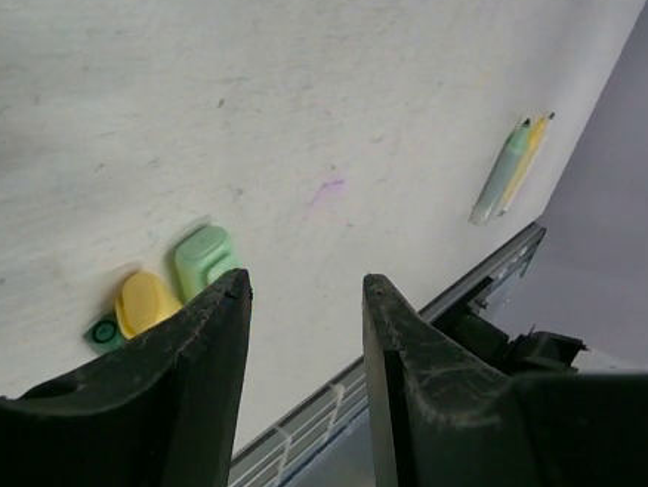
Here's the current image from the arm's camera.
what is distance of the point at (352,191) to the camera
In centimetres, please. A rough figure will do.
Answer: 31
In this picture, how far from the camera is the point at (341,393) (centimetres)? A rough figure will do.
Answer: 49
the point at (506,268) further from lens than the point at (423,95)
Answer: yes
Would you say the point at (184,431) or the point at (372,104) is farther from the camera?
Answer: point at (372,104)
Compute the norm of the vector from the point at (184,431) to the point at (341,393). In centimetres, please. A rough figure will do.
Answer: 42
